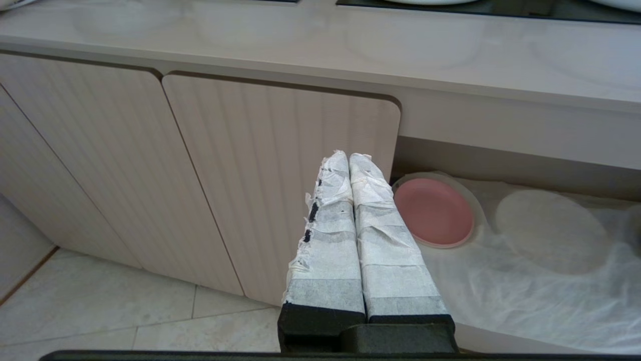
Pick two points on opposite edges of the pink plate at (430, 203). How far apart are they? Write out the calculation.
True span ≈ 20.0 cm
Opposite edges: (417, 179), (455, 246)
Apparent span = √((455 - 417)² + (246 - 179)²) = 77 px
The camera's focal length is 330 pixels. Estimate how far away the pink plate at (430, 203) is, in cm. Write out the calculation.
Distance from the camera = focal length × true span / apparent span = 330 × 20.0 / 77 = 85.7 cm
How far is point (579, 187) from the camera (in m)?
0.902
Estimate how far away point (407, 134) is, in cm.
51.0
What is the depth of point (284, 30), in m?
0.567
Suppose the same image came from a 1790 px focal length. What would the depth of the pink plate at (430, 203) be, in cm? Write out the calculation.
Distance from the camera = focal length × true span / apparent span = 1790 × 20.0 / 77 = 464.9 cm
